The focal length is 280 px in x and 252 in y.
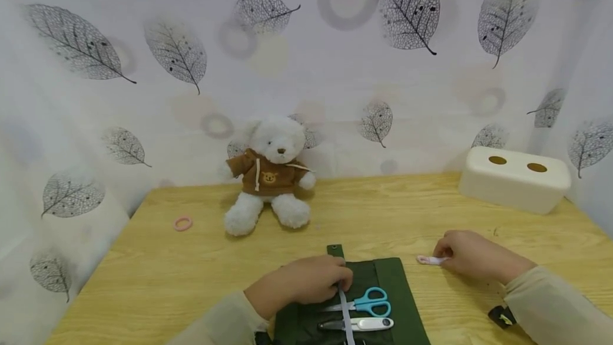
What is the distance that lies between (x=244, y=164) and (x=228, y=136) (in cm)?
10.9

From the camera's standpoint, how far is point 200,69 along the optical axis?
550 millimetres

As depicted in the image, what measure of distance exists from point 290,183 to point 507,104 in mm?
501

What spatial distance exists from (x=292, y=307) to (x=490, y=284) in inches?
13.09

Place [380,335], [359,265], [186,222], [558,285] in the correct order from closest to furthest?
[558,285], [380,335], [359,265], [186,222]

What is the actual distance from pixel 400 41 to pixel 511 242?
466mm

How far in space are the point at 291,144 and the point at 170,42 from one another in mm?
302

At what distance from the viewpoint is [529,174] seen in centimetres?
56.5

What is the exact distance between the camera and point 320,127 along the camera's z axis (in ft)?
2.149

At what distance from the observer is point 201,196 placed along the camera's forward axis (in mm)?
704

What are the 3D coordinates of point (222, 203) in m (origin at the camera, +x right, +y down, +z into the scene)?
(-0.206, 0.084, 0.677)

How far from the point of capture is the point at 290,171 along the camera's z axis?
62.5cm

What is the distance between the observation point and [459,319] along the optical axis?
0.424 metres

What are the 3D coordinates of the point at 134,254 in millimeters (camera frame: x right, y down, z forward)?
(-360, 189, 577)

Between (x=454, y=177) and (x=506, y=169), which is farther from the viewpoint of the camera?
(x=454, y=177)

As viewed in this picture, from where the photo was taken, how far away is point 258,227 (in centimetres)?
60.8

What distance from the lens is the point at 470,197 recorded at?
63.2 cm

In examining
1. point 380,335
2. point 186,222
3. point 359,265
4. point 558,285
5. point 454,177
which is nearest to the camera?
point 558,285

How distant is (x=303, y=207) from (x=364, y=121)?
10.02 inches

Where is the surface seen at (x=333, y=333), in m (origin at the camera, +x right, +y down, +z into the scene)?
(0.041, 0.269, 0.416)

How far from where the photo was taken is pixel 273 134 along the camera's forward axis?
57.0 centimetres

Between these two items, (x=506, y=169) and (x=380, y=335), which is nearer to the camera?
(x=380, y=335)

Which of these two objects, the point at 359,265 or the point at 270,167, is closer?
the point at 359,265
